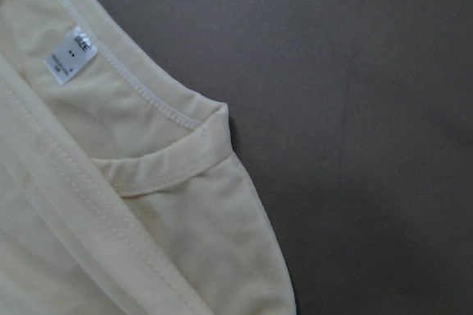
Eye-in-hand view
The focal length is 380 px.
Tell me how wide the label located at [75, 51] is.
Just about 2.6cm.
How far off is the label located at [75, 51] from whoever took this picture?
About 19.1cm from the camera.
